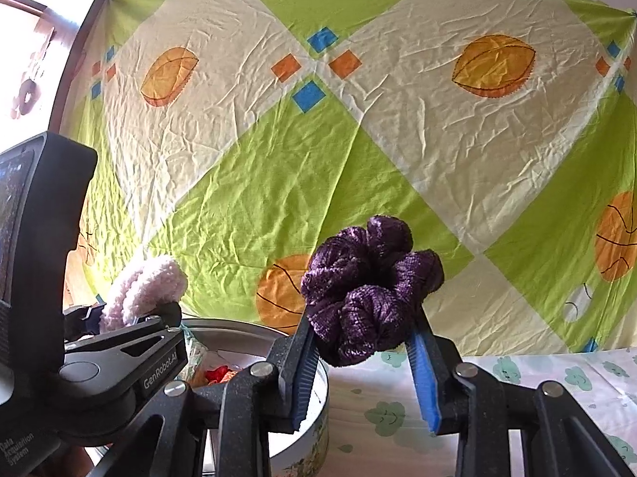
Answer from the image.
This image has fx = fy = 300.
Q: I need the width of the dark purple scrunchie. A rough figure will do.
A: The dark purple scrunchie has a width of 5 centimeters.
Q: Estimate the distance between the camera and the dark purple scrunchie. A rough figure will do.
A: Seen from the camera, the dark purple scrunchie lies at a depth of 10 centimeters.
